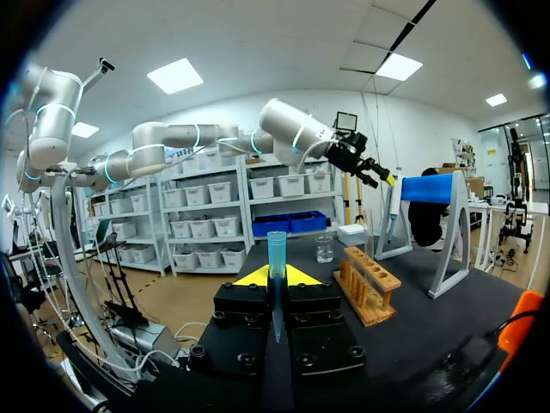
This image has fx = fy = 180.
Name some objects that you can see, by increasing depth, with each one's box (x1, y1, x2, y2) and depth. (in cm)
- wooden test tube rack: [333, 247, 401, 326]; 34.4 cm
- glass beaker: [315, 235, 333, 263]; 59.8 cm
- white storage bin: [278, 175, 304, 197]; 197.9 cm
- blue plastic bin: [289, 211, 327, 233]; 200.4 cm
- white box: [307, 171, 331, 194]; 203.8 cm
- white storage bin: [212, 216, 241, 237]; 207.0 cm
- white storage bin: [190, 219, 215, 238]; 208.7 cm
- white storage bin: [162, 188, 186, 208]; 208.9 cm
- white box: [207, 182, 233, 203]; 208.9 cm
- white storage bin: [249, 177, 274, 199]; 209.0 cm
- white storage bin: [221, 247, 246, 268]; 211.1 cm
- white storage bin: [185, 186, 210, 206]; 211.3 cm
- white storage bin: [196, 249, 222, 268]; 212.0 cm
- white storage bin: [170, 220, 192, 238]; 216.0 cm
- white storage bin: [131, 245, 155, 263]; 216.4 cm

